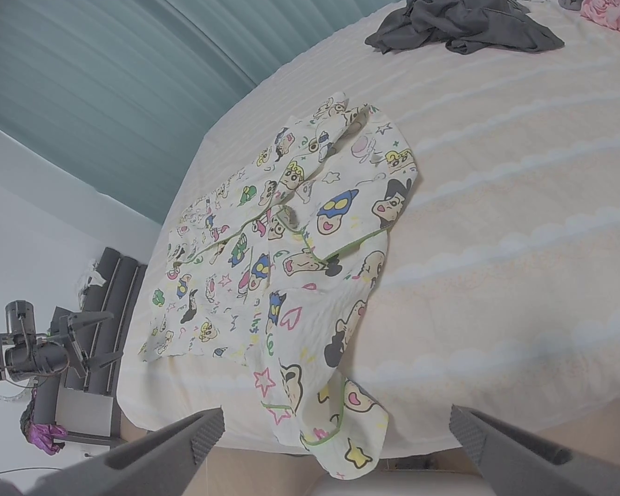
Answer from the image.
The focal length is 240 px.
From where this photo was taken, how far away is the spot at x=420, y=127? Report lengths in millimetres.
About 276 millimetres
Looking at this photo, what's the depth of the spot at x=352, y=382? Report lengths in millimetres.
About 173 millimetres
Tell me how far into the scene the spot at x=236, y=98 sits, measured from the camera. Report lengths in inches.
About 58.8 inches
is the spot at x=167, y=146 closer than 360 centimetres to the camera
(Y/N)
Y
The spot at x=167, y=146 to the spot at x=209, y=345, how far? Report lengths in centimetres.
About 202.4 centimetres
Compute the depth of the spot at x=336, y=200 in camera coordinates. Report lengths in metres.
About 0.250 metres
